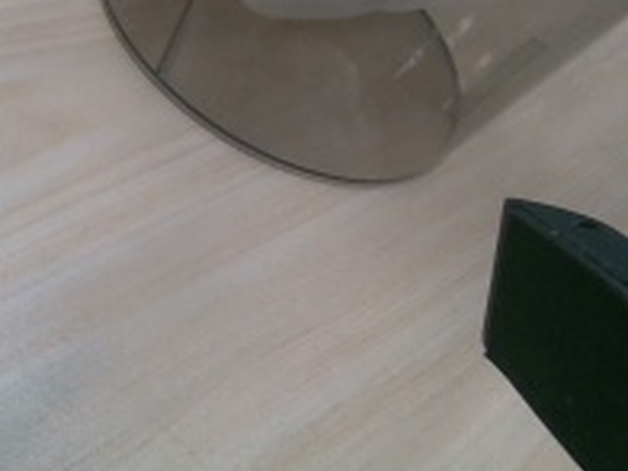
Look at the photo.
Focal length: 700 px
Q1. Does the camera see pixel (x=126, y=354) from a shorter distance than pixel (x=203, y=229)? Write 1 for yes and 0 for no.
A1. 1

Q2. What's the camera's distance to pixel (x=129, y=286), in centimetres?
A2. Somewhere near 15.9 centimetres.

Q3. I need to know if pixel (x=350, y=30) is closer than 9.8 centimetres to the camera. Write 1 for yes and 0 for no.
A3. 0

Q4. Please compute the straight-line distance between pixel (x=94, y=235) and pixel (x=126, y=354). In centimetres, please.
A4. Roughly 3.0 centimetres.

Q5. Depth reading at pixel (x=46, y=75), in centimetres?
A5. I'd estimate 17.7 centimetres.

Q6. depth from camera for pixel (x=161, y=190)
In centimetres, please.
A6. Somewhere near 17.8 centimetres.

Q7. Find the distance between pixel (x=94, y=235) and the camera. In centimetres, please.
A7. The depth is 16.1 centimetres.

